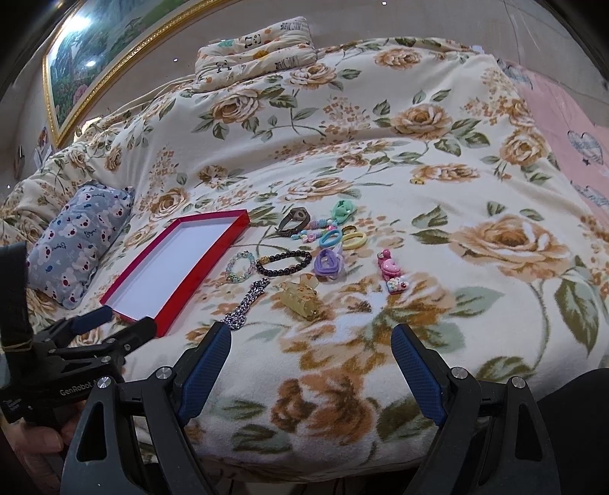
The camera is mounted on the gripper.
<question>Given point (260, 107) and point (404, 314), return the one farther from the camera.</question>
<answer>point (260, 107)</answer>
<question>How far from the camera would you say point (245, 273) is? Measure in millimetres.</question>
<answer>314</answer>
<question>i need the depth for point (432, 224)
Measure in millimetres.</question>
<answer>289</answer>
